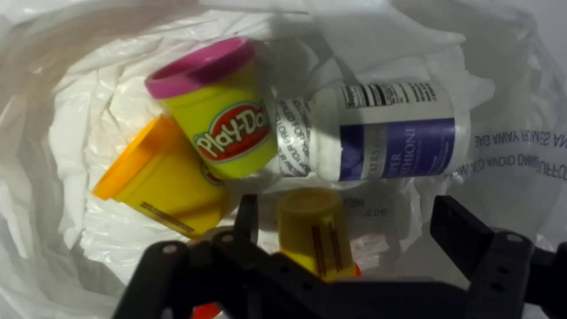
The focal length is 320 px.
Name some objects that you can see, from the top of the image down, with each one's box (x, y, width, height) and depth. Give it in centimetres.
white plastic bag: [0, 0, 567, 318]; 17.2 cm
yellow Play-Doh container: [145, 38, 132, 141]; 13.2 cm
yellow Play-Doh container: [93, 115, 135, 123]; 15.0 cm
yellow Play-Doh container: [276, 188, 84, 93]; 16.5 cm

